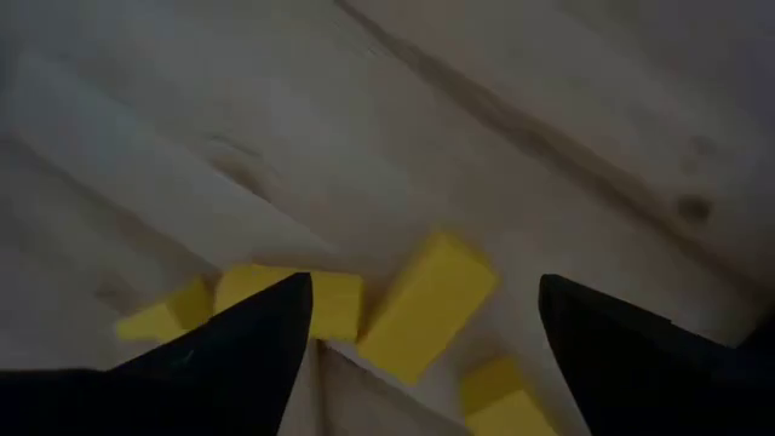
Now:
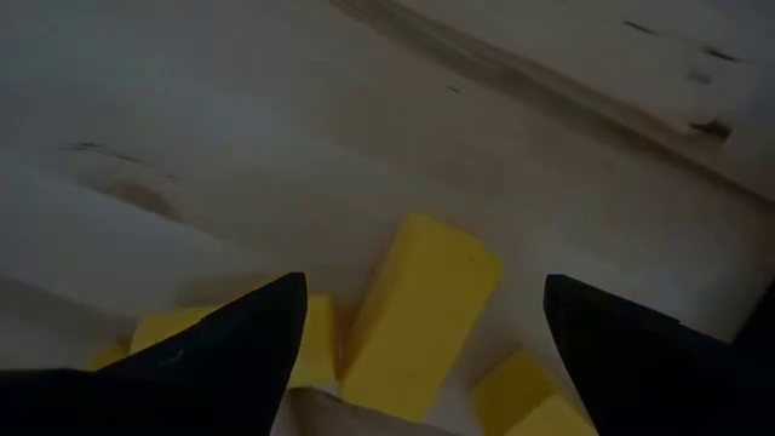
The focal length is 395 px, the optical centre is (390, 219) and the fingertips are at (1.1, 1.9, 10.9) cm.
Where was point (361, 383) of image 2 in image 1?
[375, 344]
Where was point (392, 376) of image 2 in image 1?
[399, 343]
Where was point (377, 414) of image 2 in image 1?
[380, 383]
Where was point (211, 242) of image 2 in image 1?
[287, 221]
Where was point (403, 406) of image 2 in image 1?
[402, 369]
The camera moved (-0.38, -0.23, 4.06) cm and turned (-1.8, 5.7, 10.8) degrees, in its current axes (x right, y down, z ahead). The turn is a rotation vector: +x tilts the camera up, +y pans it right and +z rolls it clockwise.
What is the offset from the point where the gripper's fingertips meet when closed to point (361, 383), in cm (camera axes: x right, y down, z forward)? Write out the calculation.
In image 1: (375, 344)
Lens distortion: small
With the camera's turn undone = (375, 344) rotated by (1.8, -5.7, -10.8) degrees = (358, 335)
Parallax in y = 335 - 383 = -48 px
Pixels from centre = 335 - 219 = 116 px
Depth = (focal length * move down - pixels from centre * move ahead) / parallax = (395 * (-0.23) - 116 * 4.06) / (-48) = (-90.85 - 470.96) / (-48) = -561.81 / (-48) = 11.7 cm
Right of the camera = (x - centre x) * depth / focal length = (361 - 390) * 11.7 / 395 = -0.9 cm
Down from the camera = (y - centre y) * depth / focal length = (383 - 219) * 11.7 / 395 = 4.9 cm
Offset = (right, down, depth) - fingertips = (-0.9, 4.9, 11.7) - (1.1, 1.9, 10.9) = (-2.0, 3.0, 0.8) cm
Would closing now pinch that exact spot? no
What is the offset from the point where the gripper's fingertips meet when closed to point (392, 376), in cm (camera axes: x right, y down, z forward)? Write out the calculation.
In image 1: (399, 343)
Lens distortion: small
With the camera's turn undone = (399, 343) rotated by (1.8, -5.7, -10.8) degrees = (382, 329)
Parallax in y = 329 - 376 = -47 px
Pixels from centre = 329 - 219 = 110 px
Depth = (focal length * move down - pixels from centre * move ahead) / parallax = (395 * (-0.23) - 110 * 4.06) / (-47) = (-90.85 - 446.6) / (-47) = -537.45 / (-47) = 11.4 cm
Right of the camera = (x - centre x) * depth / focal length = (392 - 390) * 11.4 / 395 = 0.1 cm
Down from the camera = (y - centre y) * depth / focal length = (376 - 219) * 11.4 / 395 = 4.5 cm
Offset = (right, down, depth) - fingertips = (0.1, 4.5, 11.4) - (1.1, 1.9, 10.9) = (-1.0, 2.6, 0.5) cm
Would closing now pinch that exact spot? no
